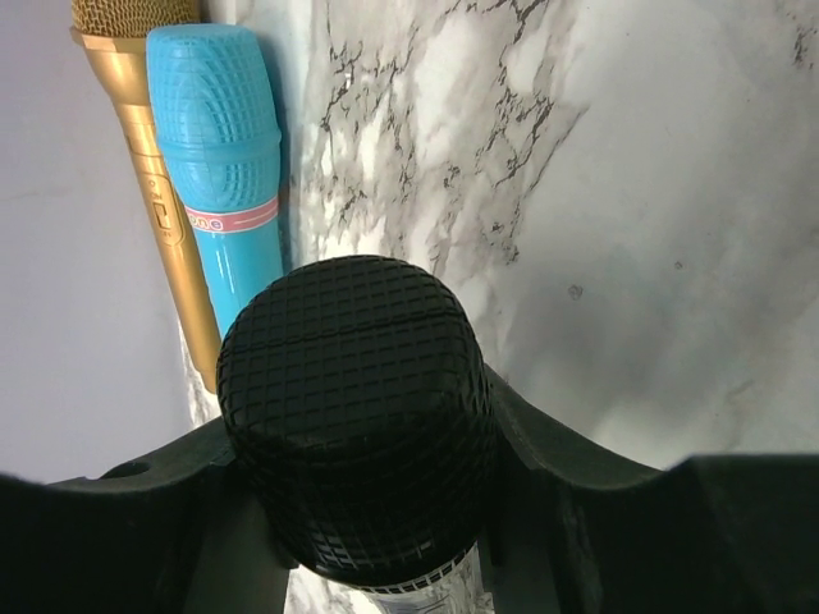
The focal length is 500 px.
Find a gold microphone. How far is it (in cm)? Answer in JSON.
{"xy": [111, 28], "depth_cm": 18.3}
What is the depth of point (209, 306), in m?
0.274
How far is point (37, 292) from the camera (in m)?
0.309
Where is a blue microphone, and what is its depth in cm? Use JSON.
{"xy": [209, 86], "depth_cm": 16.6}
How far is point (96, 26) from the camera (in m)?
0.183
